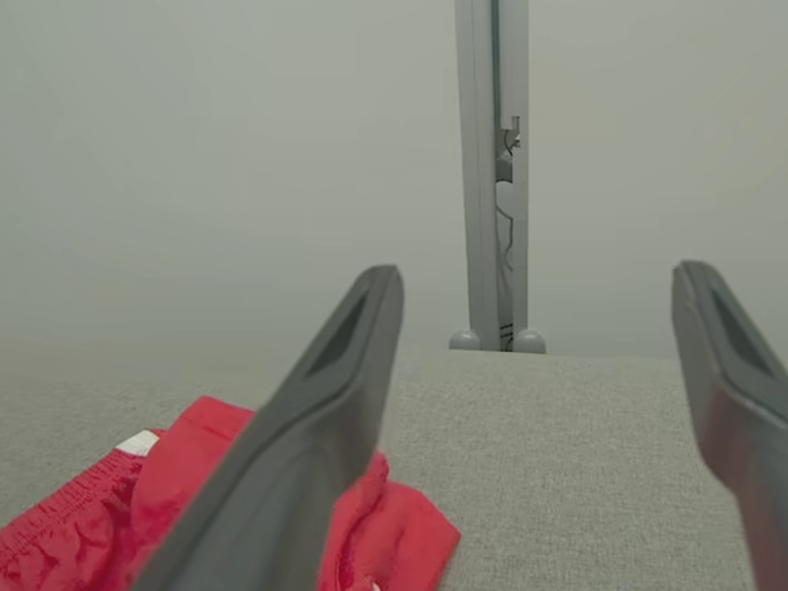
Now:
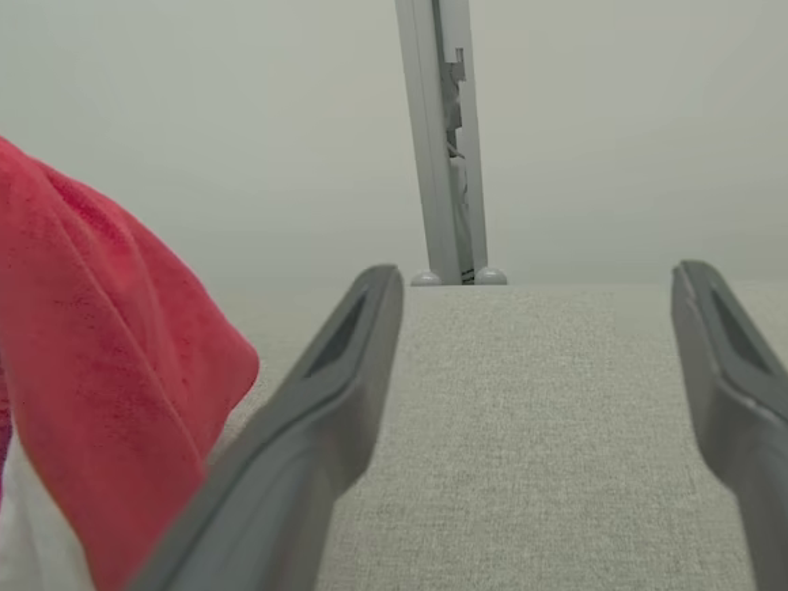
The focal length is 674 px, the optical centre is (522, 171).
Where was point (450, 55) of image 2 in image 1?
[506, 115]
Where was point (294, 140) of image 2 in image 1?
[346, 190]
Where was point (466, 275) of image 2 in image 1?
[505, 336]
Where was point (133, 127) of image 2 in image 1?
[194, 167]
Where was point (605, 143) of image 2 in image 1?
[651, 212]
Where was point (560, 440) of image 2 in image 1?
[610, 530]
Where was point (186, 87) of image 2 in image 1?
[248, 133]
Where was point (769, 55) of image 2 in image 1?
out of view
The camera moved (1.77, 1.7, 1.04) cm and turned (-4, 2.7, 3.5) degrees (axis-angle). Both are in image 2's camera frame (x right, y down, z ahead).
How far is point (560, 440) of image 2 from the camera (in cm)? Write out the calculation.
In image 1: (610, 530)
Lens distortion: small
Corrected for the turn = (610, 530) rotated by (4, -2.7, -3.5) degrees = (595, 465)
Shift in x = 595 − 560 = 35 px
Pixels from centre = 595 − 522 = 73 px
Depth = (focal length × move right − pixels from centre × move ahead) ÷ shift = (674 × 1.77 − 73 × 1.04) ÷ 35 = (1192.98 − 75.92) ÷ 35 = 1117.06 ÷ 35 = 31.9 cm
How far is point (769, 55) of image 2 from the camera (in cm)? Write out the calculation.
In image 1: out of view, so can't triangulate
Depth ≈ 69.7 cm
